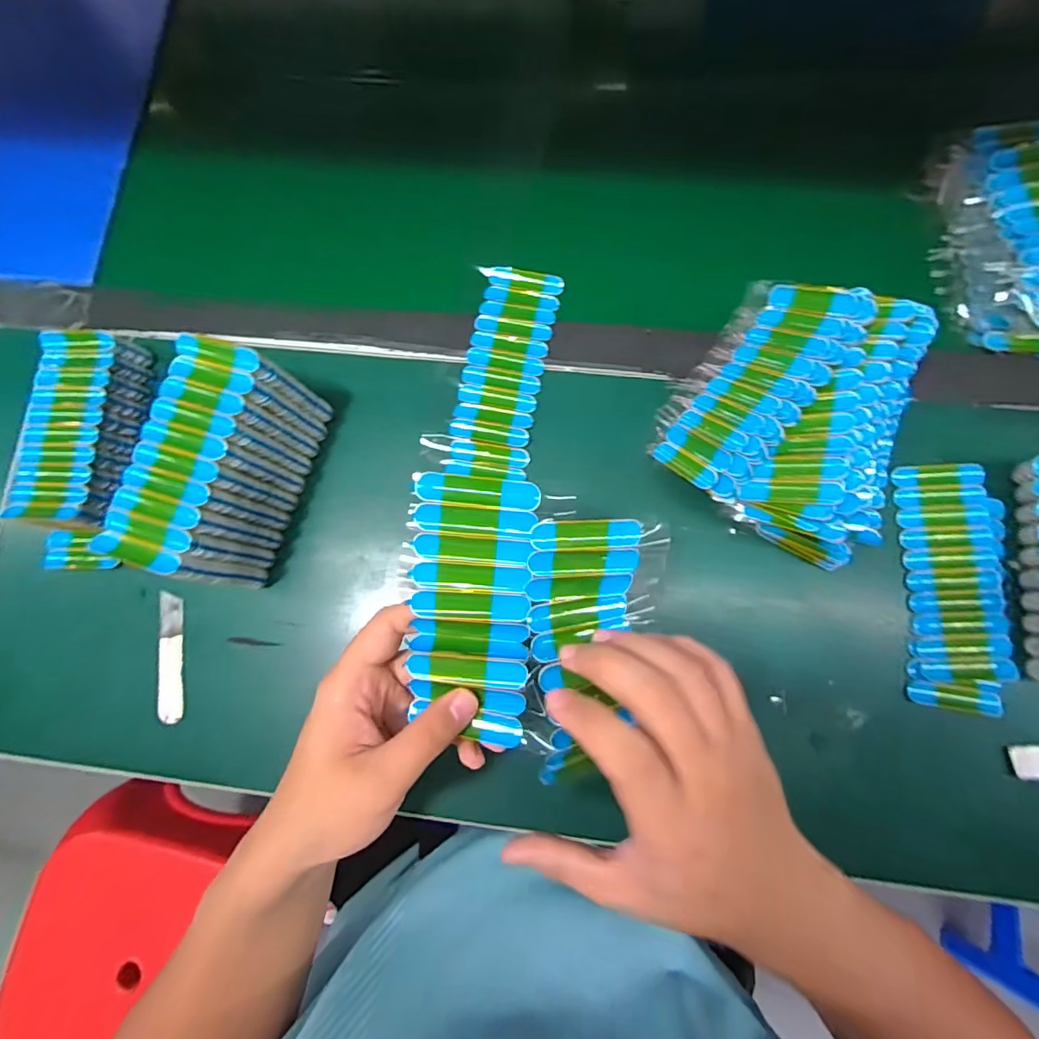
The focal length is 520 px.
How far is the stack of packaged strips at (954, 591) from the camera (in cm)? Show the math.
Edges: (948, 464), (964, 711)
Physical span parallel to the image plane ≈ 17.9 cm
Span in the image = √((964 - 948)² + (711 - 464)²) = 248 px
Distance from the camera = focal length · physical span / span in the image = 520 · 17.9 / 248 = 37.5 cm
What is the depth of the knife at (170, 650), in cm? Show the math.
Edges: (170, 593), (170, 725)
Physical span parallel to the image plane ≈ 10.2 cm
Span in the image = 725 - 593 = 132 px
Distance from the camera = focal length · physical span / span in the image = 520 · 10.2 / 132 = 40.2 cm
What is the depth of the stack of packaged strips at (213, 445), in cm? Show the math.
Edges: (254, 349), (162, 575)
Physical span parallel to the image plane ≈ 17.5 cm
Span in the image = √((254 - 162)² + (575 - 349)²) = 244 px
Distance from the camera = focal length · physical span / span in the image = 520 · 17.5 / 244 = 37.3 cm
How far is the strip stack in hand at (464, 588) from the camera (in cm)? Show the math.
Edges: (485, 466), (466, 734)
Physical span parallel to the image plane ≈ 14.1 cm
Span in the image = √((485 - 466)² + (734 - 466)²) = 269 px
Distance from the camera = focal length · physical span / span in the image = 520 · 14.1 / 269 = 27.3 cm
